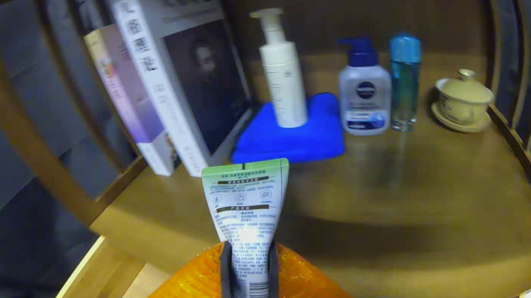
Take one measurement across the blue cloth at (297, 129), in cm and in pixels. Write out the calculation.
True size ~ 12.7 cm
Edge pixels: (239, 138), (339, 123)
Size in the image = sqrt((339 - 239)**2 + (138 - 123)**2) = 101 px
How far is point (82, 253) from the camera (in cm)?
64.0
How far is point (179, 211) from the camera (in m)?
0.260
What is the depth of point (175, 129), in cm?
25.9
